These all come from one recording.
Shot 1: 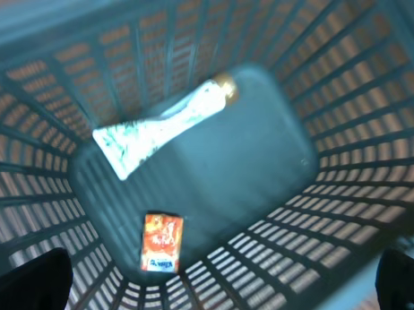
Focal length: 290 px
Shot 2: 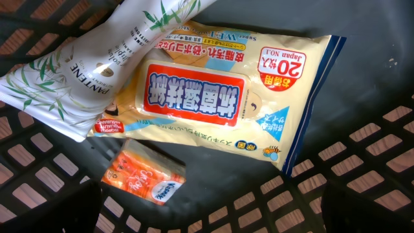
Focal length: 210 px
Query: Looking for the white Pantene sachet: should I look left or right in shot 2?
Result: left
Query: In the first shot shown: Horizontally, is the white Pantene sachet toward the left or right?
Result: left
